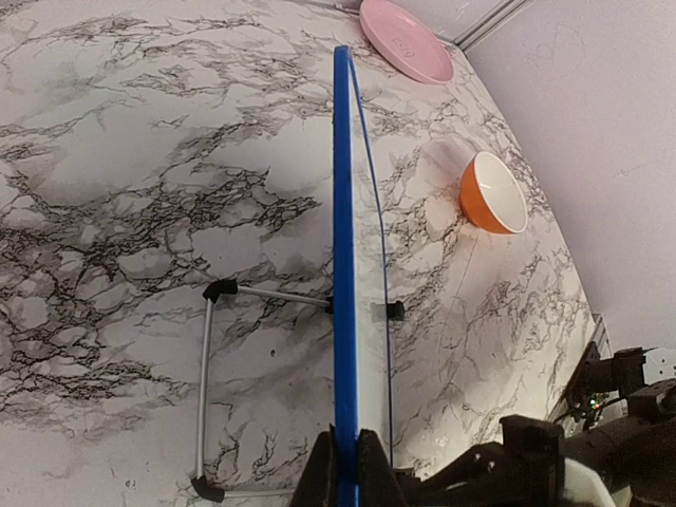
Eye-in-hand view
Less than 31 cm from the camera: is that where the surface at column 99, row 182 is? yes
